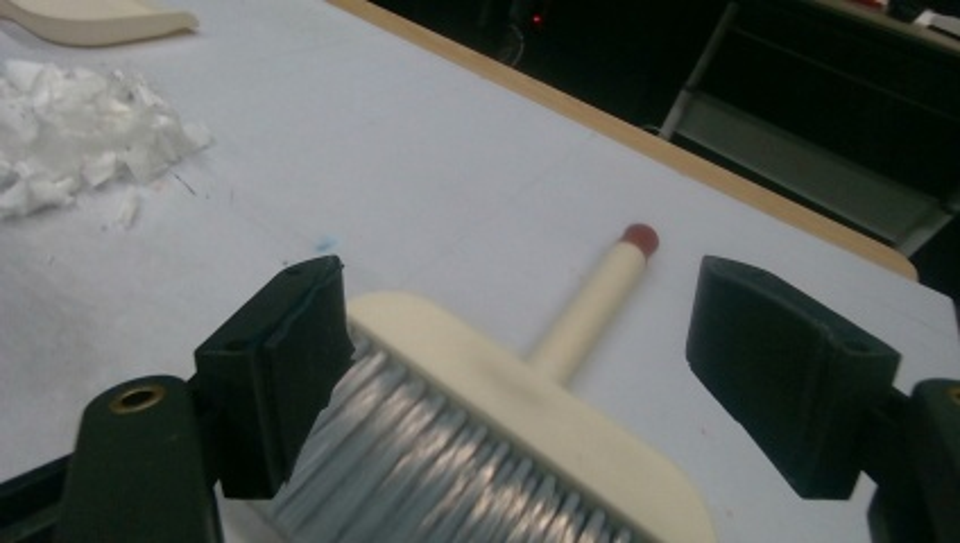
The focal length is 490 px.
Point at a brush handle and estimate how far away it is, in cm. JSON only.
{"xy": [558, 356], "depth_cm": 23.2}
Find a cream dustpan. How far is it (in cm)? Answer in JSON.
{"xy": [89, 23], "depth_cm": 33.4}
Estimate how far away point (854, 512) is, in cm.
20.8
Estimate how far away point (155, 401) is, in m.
0.062
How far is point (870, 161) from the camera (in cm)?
134.5
